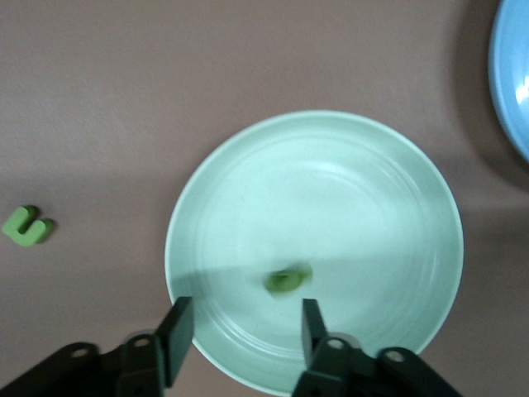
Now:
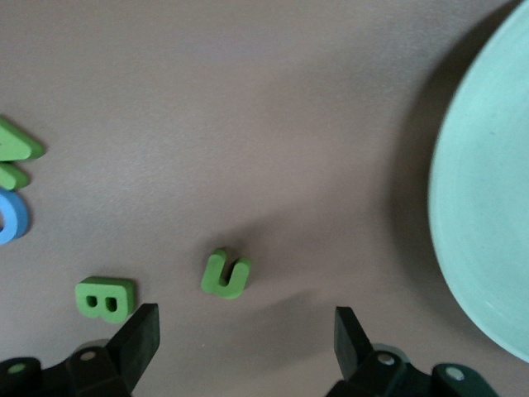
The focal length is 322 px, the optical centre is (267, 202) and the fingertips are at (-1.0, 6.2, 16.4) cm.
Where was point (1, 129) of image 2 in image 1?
out of view
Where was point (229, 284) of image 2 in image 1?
[26, 234]
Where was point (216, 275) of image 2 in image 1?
[17, 223]
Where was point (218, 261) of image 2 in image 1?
[23, 213]
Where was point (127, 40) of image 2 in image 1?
out of view
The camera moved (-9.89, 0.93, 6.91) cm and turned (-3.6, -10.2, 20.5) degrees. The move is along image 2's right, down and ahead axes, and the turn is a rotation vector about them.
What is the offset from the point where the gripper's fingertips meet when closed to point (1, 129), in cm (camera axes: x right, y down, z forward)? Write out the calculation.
In image 1: out of view, so can't triangulate
Depth ≈ 16.5 cm
Right of the camera ≈ -13.8 cm
Down from the camera ≈ -3.8 cm
Offset = (right, down, depth) − fingertips = (-13.8, -3.8, 16.5) − (-1.0, 6.2, 16.4) = (-12.8, -10.0, 0.1) cm
Between the fingers? no
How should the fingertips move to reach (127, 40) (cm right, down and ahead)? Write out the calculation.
In image 1: out of view, so can't triangulate
Depth ≈ 15.9 cm
Right of the camera = (x − centre x) × depth ÷ focal length = (127 − 267) × 15.9 ÷ 322 = -6.9 cm
Down from the camera = (y − centre y) × depth ÷ focal length = (40 − 202) × 15.9 ÷ 322 = -8.0 cm
Offset = (right, down, depth) − fingertips = (-6.9, -8.0, 15.9) − (-1.0, 6.2, 16.4) = (-5.9, -14.2, -0.5) cm
Between the fingers? no
